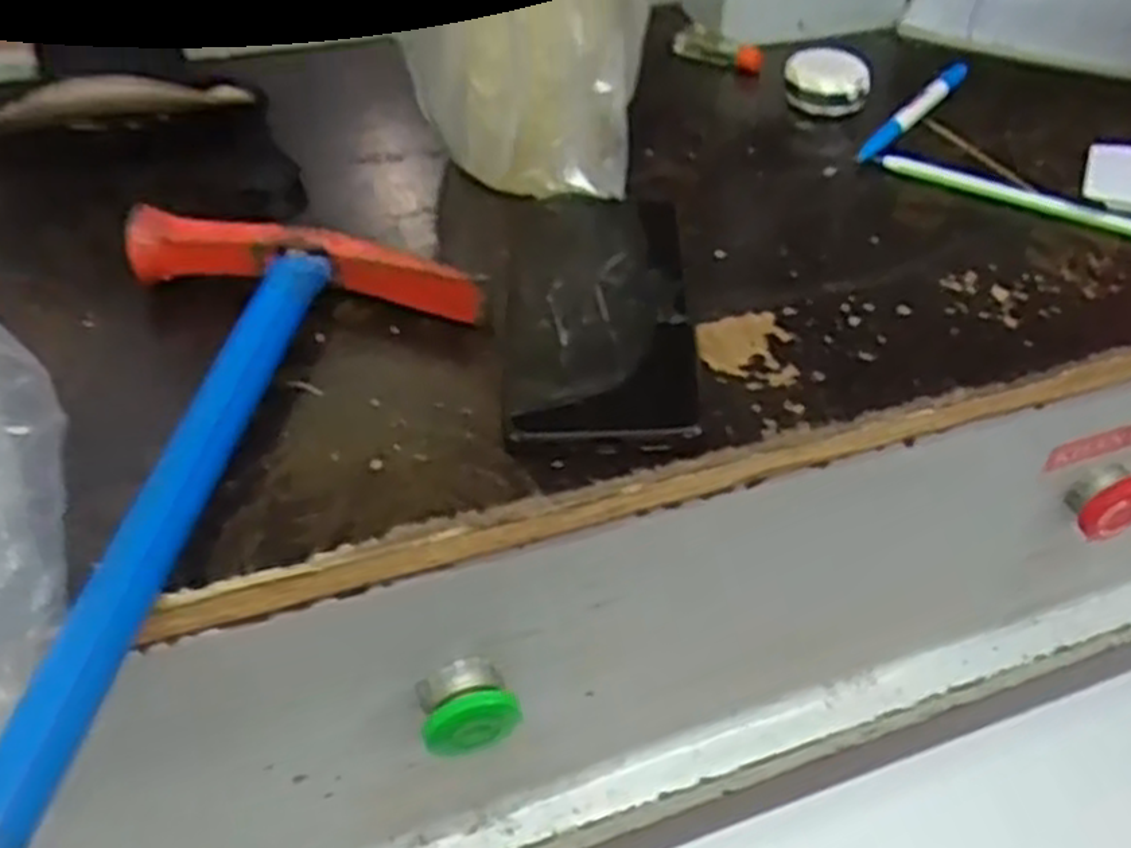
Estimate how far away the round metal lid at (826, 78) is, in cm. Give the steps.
Edges: (783, 81), (871, 81)
Real size across the line of sight: about 5.1 cm
Size in pixels = 871 - 783 = 88 px
Focal length: about 1070 px
Distance from the camera = focal length * real size / size in pixels = 1070 * 5.1 / 88 = 62.0 cm
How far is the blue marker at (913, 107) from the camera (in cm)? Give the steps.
Edges: (856, 161), (967, 64)
Real size across the line of sight: about 8.4 cm
Size in pixels = sqrt((967 - 856)^2 + (161 - 64)^2) = 147 px
Distance from the camera = focal length * real size / size in pixels = 1070 * 8.4 / 147 = 61.1 cm
